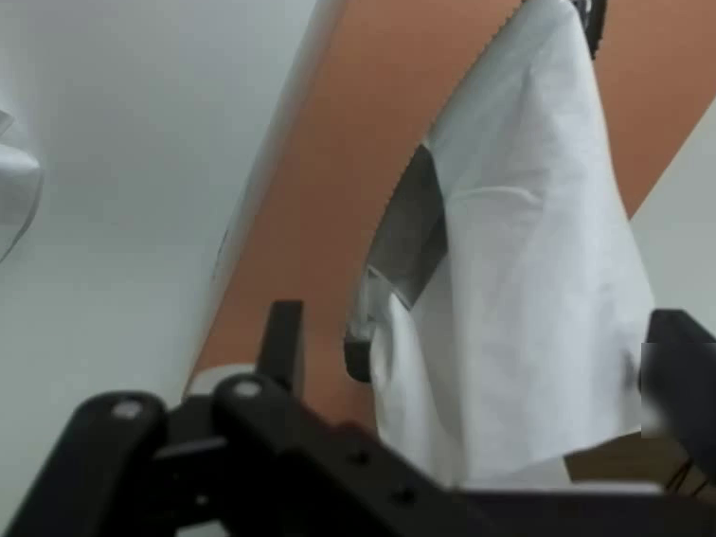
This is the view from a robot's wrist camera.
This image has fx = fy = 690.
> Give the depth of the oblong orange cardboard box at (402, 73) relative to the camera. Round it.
20 cm
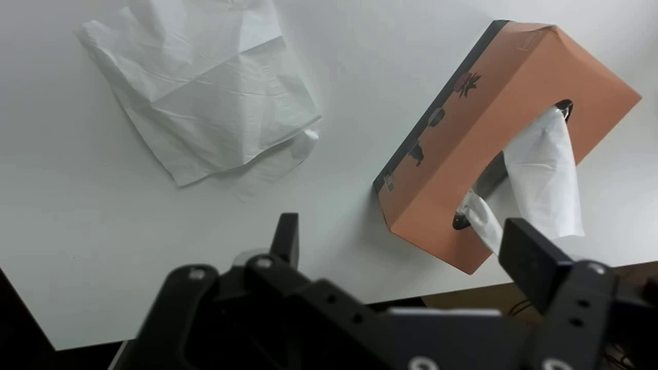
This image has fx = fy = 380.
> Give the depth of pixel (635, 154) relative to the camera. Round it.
51 cm
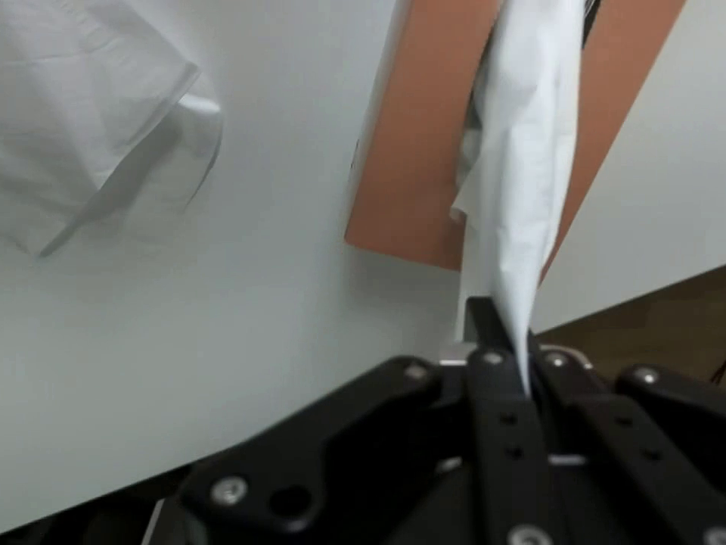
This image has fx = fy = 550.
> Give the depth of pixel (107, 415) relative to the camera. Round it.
54 cm
